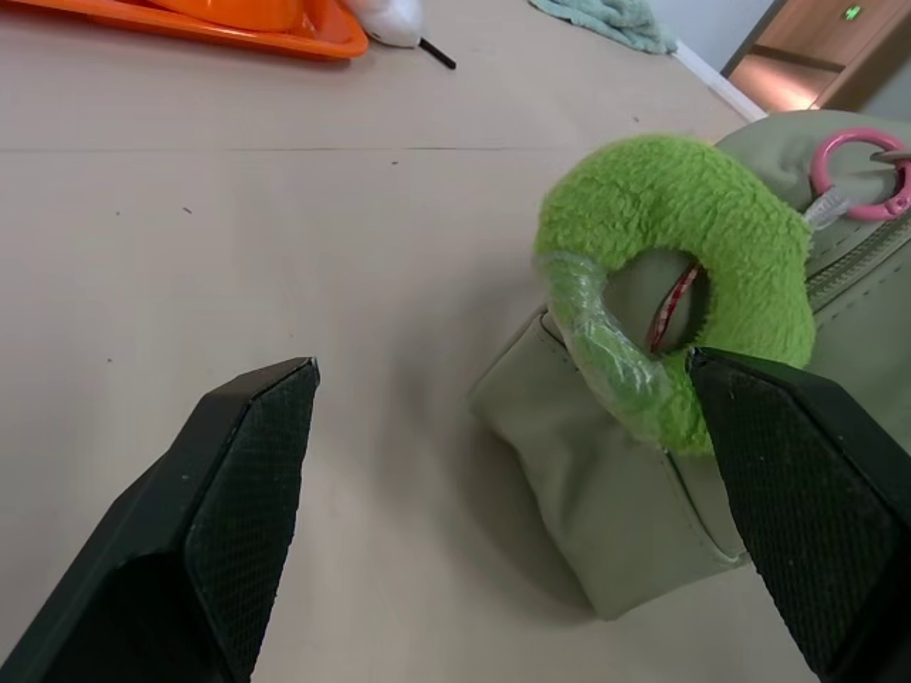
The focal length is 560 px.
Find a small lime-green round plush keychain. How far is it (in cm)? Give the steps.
Position in the image: (646, 192)
Endpoints: (580, 369), (770, 190)
Size in pixels = √((770 - 580)² + (369 - 190)²) = 261 px
Actual size ≈ 5.8 cm
Depth = focal length × actual size / size in pixels = 560 × 5.8 / 261 = 12.4 cm
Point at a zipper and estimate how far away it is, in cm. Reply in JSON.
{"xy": [830, 283], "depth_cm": 13.1}
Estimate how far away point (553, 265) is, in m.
0.133
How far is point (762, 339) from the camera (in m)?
0.125
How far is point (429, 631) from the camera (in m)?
0.166
